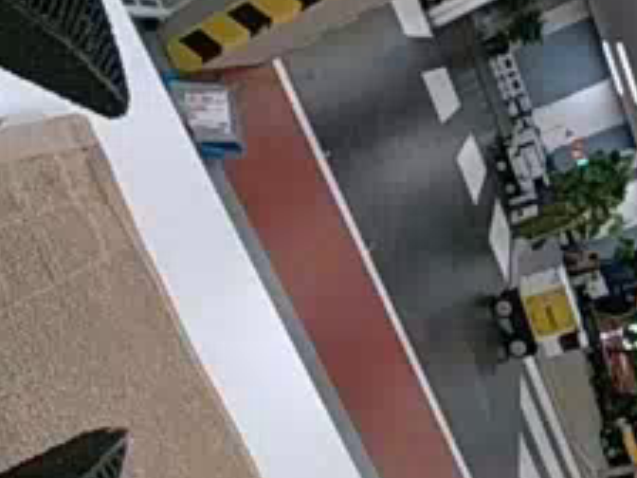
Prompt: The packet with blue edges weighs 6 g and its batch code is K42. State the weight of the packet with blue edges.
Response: The packet with blue edges weighs 6 g.

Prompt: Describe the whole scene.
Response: A tilted view shows a grey mock road with white markings and a reddish lane along one side, next to a white edge and a tan textured surface. A small packet with blue edges lies on the reddish lane near a yellow and black striped barrier. On the right are a yellow and white wheeled machine, green plants and a cluttered background, while black gripper fingers show at the left edge.

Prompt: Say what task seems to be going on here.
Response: A gripper seems to be working around a mock road course, possibly to handle the small packet lying on it.

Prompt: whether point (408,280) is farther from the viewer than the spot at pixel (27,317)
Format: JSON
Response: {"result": true}

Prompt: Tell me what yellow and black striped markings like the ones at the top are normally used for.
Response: Warning of a hazard or barrier

